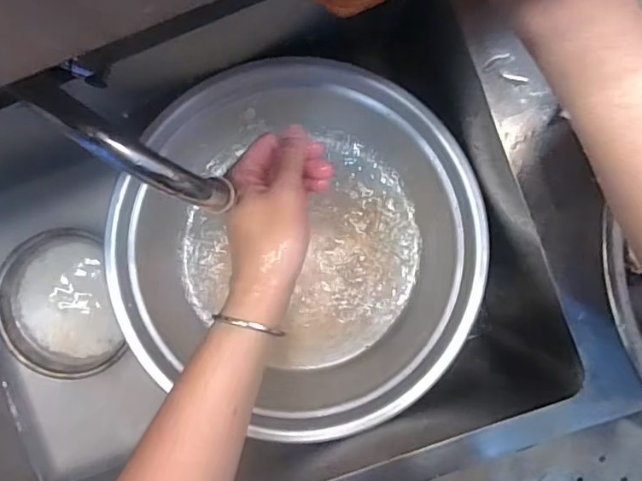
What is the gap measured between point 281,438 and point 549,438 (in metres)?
0.271

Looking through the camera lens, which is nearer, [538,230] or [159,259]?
[538,230]

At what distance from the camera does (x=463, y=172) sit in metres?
0.589

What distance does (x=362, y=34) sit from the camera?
633mm

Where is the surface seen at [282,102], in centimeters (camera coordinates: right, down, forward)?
(-4.8, -16.8, 62.6)

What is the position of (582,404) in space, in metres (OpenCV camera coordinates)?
(0.242, 0.152, 0.499)

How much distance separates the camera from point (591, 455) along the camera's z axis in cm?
86.6

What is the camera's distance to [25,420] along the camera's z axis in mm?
735

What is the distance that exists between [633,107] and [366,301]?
1.619 feet

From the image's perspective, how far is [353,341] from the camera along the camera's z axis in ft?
2.415

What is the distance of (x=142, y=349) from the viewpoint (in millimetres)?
584

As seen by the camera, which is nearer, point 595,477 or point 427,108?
point 427,108

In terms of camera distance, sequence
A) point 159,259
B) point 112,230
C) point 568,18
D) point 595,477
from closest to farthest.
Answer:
point 568,18 → point 112,230 → point 159,259 → point 595,477

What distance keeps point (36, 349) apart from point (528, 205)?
665mm

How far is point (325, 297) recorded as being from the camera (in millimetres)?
735

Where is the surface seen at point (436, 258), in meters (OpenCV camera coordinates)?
(0.158, 0.025, 0.726)

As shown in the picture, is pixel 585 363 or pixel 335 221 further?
pixel 335 221

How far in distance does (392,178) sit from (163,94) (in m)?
0.330

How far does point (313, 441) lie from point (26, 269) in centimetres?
47.0

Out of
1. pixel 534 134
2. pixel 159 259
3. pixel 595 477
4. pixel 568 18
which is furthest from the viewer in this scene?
pixel 595 477

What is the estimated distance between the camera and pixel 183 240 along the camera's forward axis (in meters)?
0.733

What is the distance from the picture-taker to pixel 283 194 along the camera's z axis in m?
0.366

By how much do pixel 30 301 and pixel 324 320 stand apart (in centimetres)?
42.5
